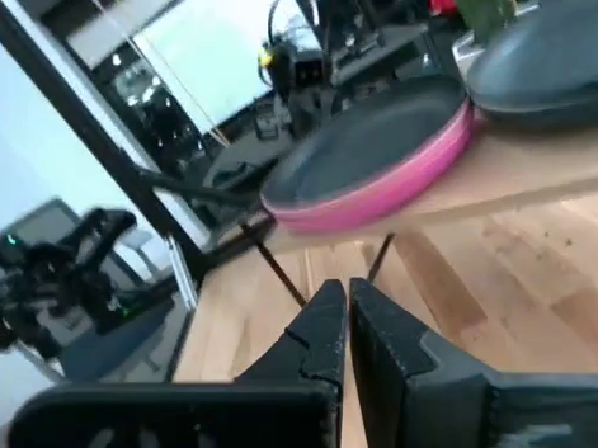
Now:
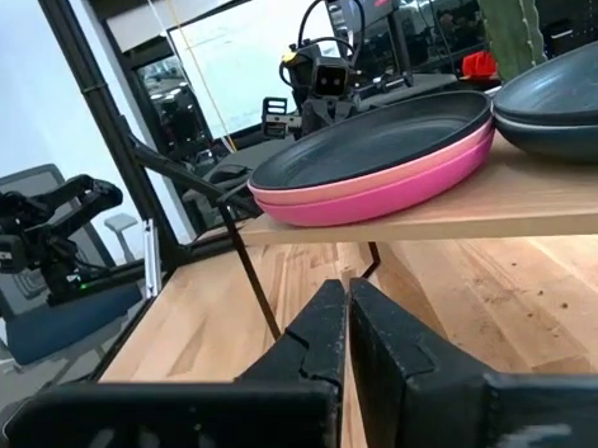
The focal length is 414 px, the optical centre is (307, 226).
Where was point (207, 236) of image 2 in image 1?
[226, 239]
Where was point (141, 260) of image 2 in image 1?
[170, 274]
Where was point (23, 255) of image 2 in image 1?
[66, 298]
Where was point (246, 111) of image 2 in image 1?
[226, 97]
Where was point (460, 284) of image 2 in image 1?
[471, 240]
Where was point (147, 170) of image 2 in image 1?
[155, 190]
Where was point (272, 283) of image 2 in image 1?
[299, 275]
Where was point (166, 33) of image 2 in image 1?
[129, 40]
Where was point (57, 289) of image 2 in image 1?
[102, 320]
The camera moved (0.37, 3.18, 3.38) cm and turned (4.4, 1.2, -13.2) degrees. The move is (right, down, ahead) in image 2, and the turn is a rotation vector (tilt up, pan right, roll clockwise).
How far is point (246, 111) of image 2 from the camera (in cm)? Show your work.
In image 1: (226, 97)
Lens distortion: small
Without the rotation = (226, 97) rotated by (-4.4, -1.2, 13.2) degrees = (246, 115)
Parallax in y = 115 - 111 = 4 px, too small to triangulate
Depth by eye: about 355.7 cm
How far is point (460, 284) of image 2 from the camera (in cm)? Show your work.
In image 1: (471, 240)
Lens distortion: small
Without the rotation = (471, 240) rotated by (-4.4, -1.2, 13.2) degrees = (451, 308)
Parallax in y = 308 - 284 = 24 px
Pixels from centre = 308 - 226 = 82 px
Depth = (focal length * move down - pixels from centre * move ahead) / parallax = (414 * 3.18 - 82 * 3.38) / 24 = (1316.52 - 277.16) / 24 = 1039.36 / 24 = 43.3 cm
